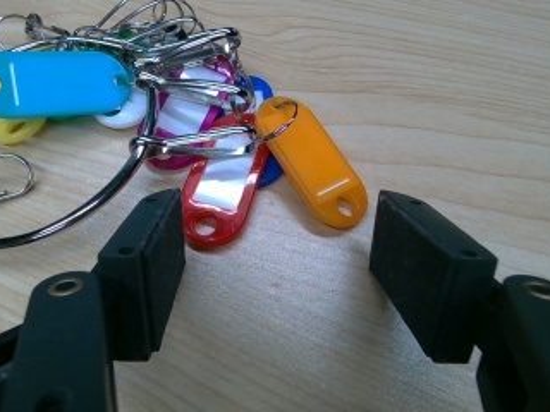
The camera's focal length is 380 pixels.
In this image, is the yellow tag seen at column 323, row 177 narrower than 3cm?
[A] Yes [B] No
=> A
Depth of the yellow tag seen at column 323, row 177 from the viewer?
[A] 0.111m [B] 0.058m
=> A
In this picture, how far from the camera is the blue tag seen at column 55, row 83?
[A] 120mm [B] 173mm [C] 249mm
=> A
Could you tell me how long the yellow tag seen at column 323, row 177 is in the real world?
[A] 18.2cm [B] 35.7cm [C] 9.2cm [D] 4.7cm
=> D
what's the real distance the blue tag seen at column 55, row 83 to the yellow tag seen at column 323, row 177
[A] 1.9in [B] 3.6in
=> B
